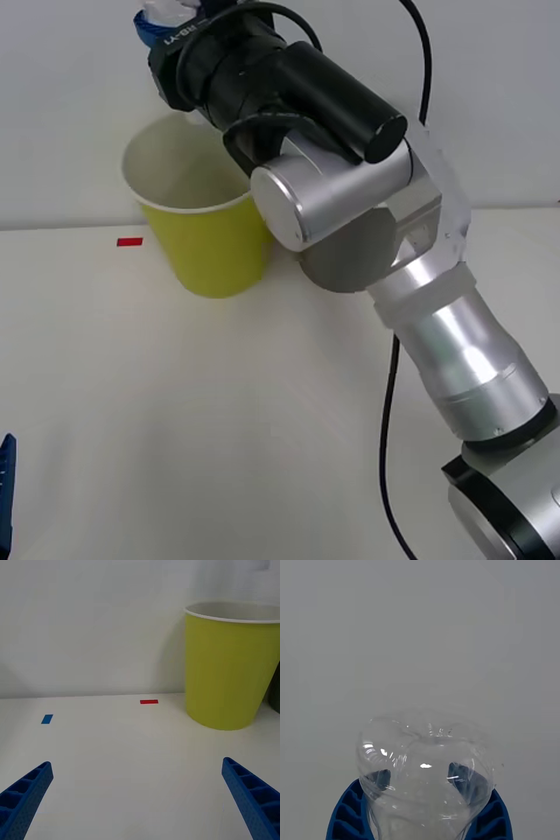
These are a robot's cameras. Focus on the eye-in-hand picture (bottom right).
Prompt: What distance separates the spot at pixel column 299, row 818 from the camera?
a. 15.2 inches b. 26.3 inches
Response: a.

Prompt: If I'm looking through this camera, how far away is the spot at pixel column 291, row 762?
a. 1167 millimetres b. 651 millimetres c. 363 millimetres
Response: c.

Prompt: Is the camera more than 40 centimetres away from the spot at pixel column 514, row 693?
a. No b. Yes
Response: a.

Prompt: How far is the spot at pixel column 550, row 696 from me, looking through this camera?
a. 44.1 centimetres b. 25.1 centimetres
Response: b.

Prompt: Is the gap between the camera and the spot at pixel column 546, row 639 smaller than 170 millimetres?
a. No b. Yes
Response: a.

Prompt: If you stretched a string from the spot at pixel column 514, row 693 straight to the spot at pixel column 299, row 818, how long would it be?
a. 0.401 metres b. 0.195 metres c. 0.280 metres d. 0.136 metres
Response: a.

